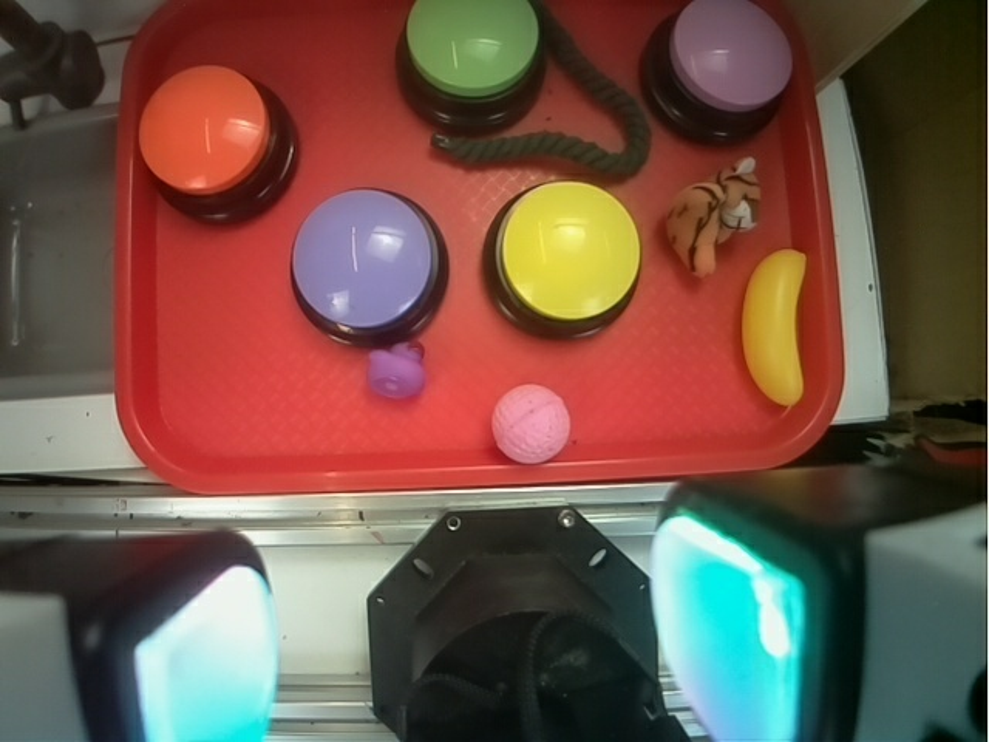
Do you know how wide the banana-shaped toy located at x=773, y=325 is? -> Around 3.0cm, I'd say.
Please report the distance between the lens and the banana-shaped toy located at x=773, y=325. -> The depth is 28.0cm.
How long is the banana-shaped toy located at x=773, y=325 please? -> I'd guess 8.6cm.
